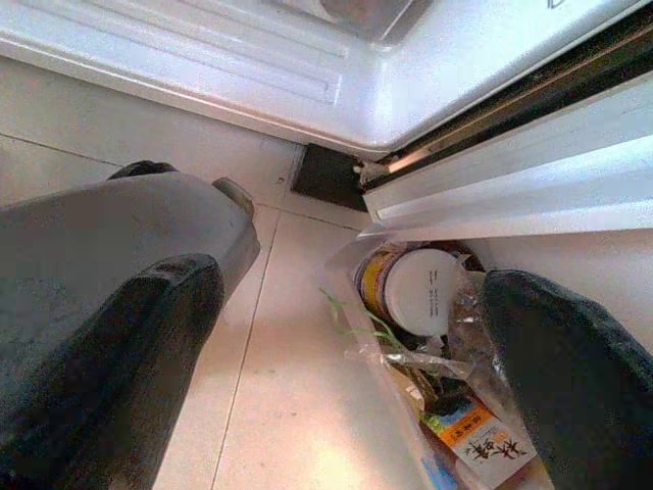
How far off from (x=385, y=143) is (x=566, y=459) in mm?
416

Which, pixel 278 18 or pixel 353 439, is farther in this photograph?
pixel 353 439

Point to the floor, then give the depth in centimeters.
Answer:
(277,388), 56.7 centimeters

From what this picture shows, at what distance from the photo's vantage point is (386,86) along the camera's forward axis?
1.535 feet

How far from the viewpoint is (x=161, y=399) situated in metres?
0.073

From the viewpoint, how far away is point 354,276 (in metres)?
0.546

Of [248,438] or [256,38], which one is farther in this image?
[248,438]

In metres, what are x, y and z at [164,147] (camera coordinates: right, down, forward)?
(-0.206, -0.122, 0.524)

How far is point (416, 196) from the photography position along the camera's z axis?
0.401 metres

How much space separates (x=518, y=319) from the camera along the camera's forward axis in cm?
8.8

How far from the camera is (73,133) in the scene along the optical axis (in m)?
0.503

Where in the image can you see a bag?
[429,348]

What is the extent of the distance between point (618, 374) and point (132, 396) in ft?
0.243

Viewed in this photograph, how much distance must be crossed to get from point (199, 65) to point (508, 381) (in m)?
0.439

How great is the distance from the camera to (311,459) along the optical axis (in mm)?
575

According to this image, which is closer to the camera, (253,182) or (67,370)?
(67,370)

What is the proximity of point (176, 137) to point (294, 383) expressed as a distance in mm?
365

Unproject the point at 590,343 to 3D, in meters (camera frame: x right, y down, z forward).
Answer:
(0.044, 0.017, 0.068)

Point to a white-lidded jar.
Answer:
(418,291)

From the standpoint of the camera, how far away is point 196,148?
0.532m
